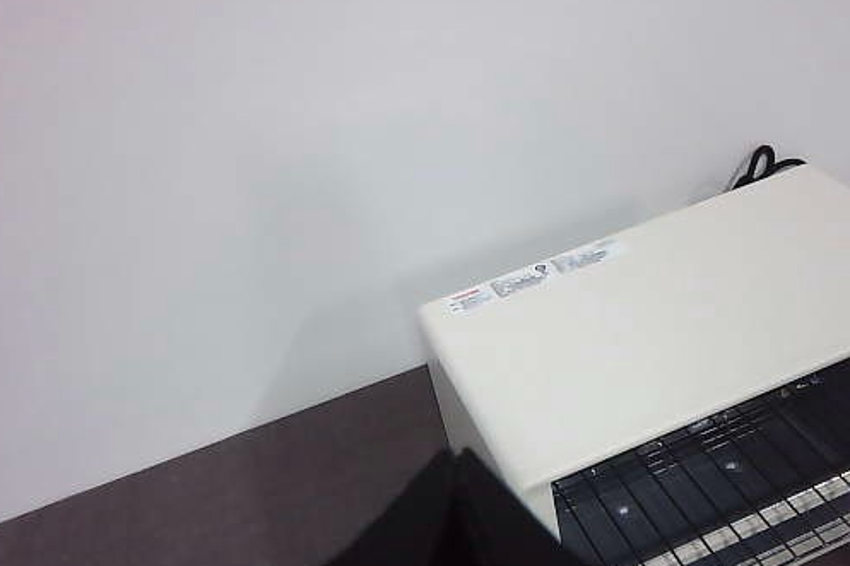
Relative to my fingers, the oven is on my right.
The forward distance from the fingertips along the gripper's pointing direction to the oven is 331 mm.
